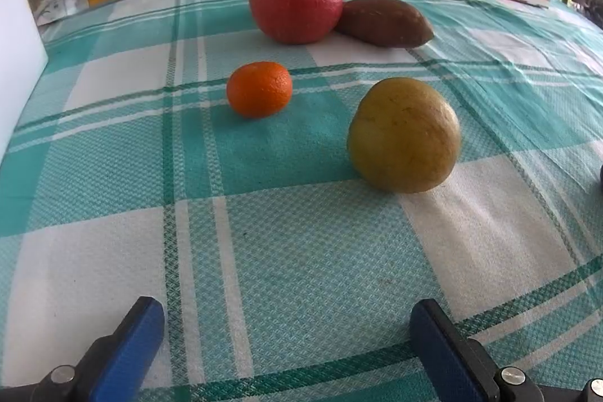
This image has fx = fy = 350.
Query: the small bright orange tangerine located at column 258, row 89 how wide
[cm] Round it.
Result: Somewhere near 3 cm.
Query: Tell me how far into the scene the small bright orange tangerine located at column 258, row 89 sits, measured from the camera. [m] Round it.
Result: The camera is 0.16 m from the small bright orange tangerine located at column 258, row 89.
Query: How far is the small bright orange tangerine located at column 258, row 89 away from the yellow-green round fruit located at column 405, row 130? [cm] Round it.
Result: It's about 8 cm.
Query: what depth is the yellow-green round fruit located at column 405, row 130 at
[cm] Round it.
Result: 12 cm from the camera.
